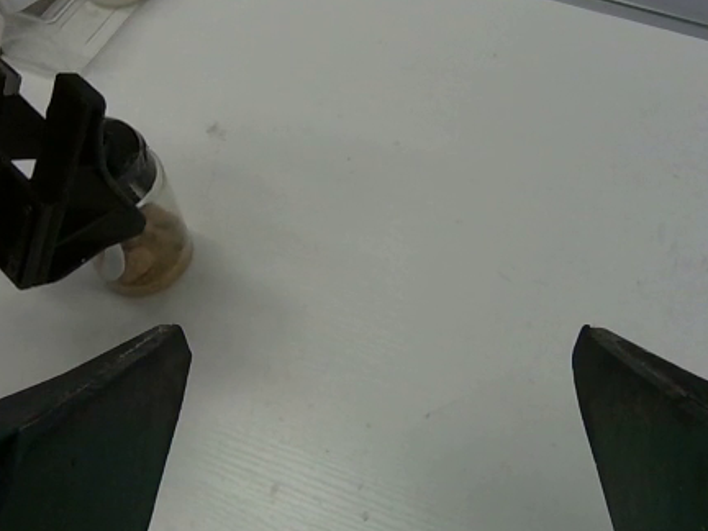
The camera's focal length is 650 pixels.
The image puts pixel x=182, y=453 at a depth of 378 millimetres.
By my estimate, pixel x=508, y=487 is 364 millimetres from the camera.
Given pixel x=176, y=194 and pixel x=633, y=387, the farther one from the lens is pixel x=176, y=194.
The distance between the lens and pixel x=423, y=271 is 435 millimetres.
The estimated depth of pixel x=499, y=374 from the camera is 398 millimetres.
